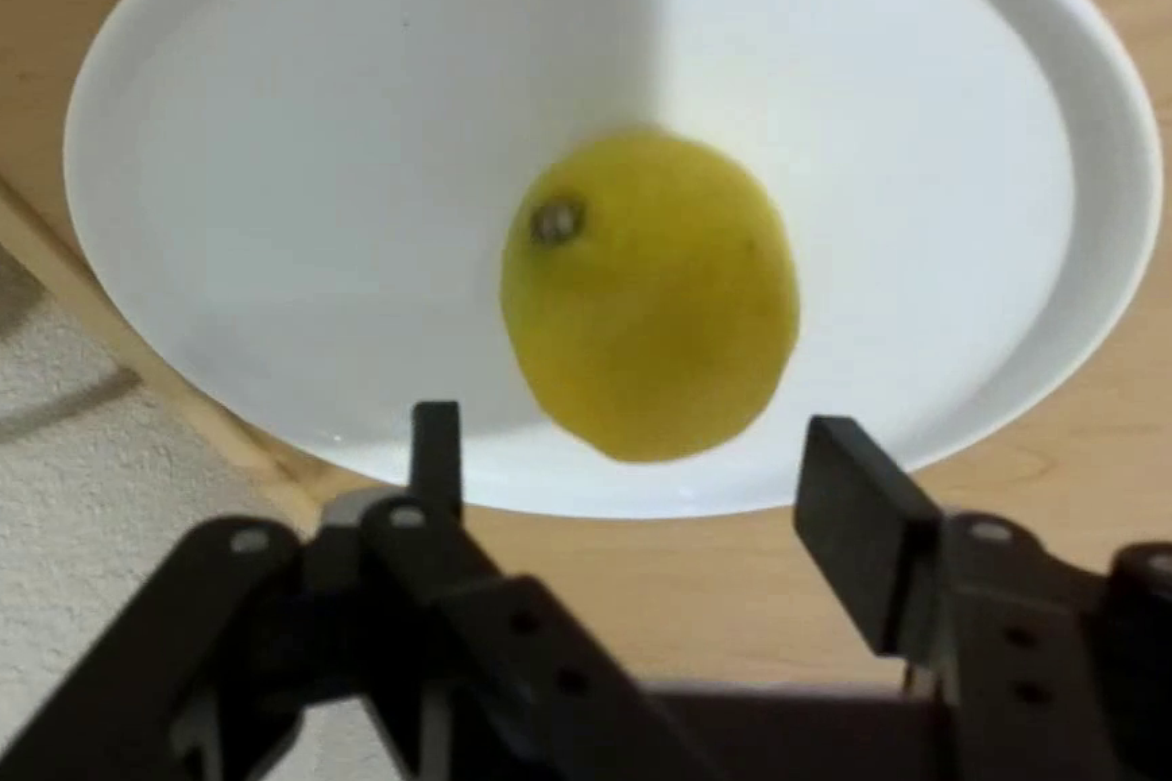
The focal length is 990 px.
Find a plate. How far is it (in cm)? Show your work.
Location: (407, 20)
Opposite edges: (68, 189), (1160, 189)
Span in the image = 1160 - 68 = 1092 px
Real span: about 24.9 cm
Depth = focal length * real span / span in the image = 990 * 24.9 / 1092 = 22.6 cm
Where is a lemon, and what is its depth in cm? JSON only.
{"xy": [648, 270], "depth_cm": 20.3}
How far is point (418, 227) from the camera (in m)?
0.258
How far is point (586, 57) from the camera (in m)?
0.206
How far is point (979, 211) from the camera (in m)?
0.213
